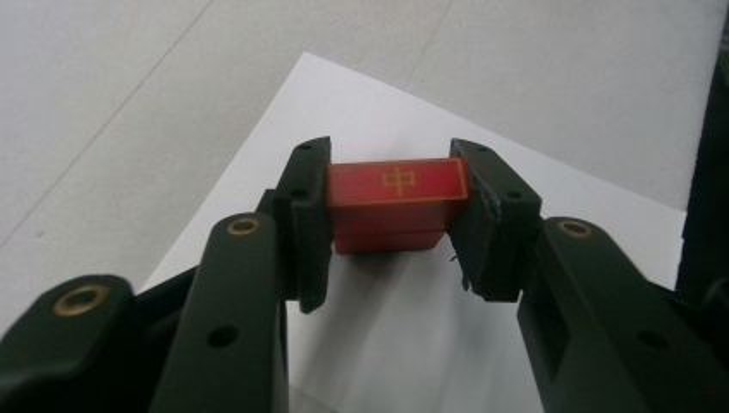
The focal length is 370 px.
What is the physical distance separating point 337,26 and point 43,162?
0.396ft

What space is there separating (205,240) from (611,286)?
0.365 feet

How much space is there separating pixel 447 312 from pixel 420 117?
0.070 metres

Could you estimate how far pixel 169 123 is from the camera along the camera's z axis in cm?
13.7

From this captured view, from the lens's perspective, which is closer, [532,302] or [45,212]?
[532,302]

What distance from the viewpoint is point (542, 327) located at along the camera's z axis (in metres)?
0.070

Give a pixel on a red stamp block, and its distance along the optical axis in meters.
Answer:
(396, 205), 0.077 meters

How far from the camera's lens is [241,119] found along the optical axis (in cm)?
13.8

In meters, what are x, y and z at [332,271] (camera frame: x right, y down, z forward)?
(-0.010, 0.021, 0.120)

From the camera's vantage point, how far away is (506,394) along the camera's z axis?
0.354 feet

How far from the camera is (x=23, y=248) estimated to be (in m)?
0.121

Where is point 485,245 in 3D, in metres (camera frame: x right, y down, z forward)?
(0.024, 0.008, 0.075)

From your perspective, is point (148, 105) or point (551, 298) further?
point (148, 105)

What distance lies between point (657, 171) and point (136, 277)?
18.2 cm

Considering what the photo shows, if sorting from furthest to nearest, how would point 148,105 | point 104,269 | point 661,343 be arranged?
point 148,105 → point 104,269 → point 661,343

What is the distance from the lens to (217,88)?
0.468 feet

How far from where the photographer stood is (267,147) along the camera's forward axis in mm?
134

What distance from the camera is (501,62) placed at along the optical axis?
0.489ft
